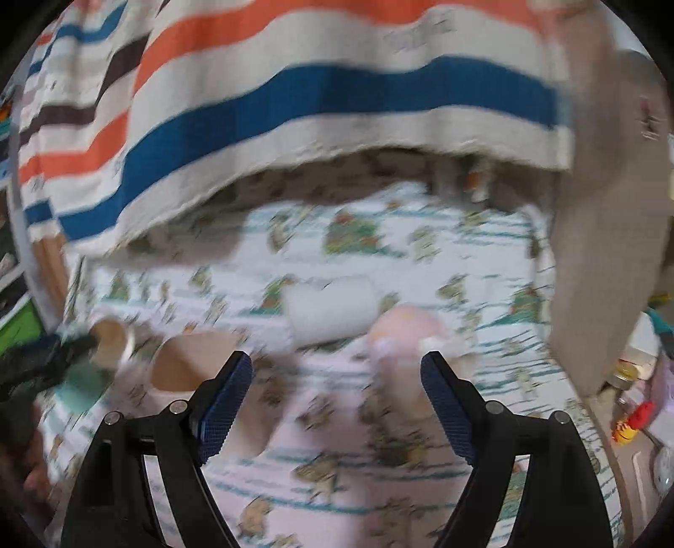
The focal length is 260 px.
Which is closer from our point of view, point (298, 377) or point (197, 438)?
point (197, 438)

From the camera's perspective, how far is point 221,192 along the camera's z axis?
436mm

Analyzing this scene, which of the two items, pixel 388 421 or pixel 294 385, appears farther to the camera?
pixel 294 385

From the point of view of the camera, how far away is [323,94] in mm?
210

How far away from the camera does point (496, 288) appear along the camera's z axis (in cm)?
33.4

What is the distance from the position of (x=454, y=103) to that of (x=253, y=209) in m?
0.300

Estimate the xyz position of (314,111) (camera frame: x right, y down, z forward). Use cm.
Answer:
(-2.3, -17.3, 21.6)

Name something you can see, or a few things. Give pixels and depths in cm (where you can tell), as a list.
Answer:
- square beige cup [185, 366]: 18.2 cm
- cat-print cloth [337, 472]: 17.3 cm
- brown panel [606, 252]
- white cup [331, 308]: 28.5 cm
- pink cup [404, 333]: 22.0 cm

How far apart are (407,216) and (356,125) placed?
5.29 inches

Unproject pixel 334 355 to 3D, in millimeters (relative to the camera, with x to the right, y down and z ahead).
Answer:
(-3, 85, 302)

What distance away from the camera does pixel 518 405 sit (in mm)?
207

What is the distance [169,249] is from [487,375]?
51.0 centimetres

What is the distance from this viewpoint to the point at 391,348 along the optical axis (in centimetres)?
22.0

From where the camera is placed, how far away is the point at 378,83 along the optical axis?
0.823ft

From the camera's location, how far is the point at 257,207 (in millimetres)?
358

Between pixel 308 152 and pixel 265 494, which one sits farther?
pixel 308 152

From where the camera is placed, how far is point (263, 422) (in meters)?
0.220

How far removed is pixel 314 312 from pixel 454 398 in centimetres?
21.2
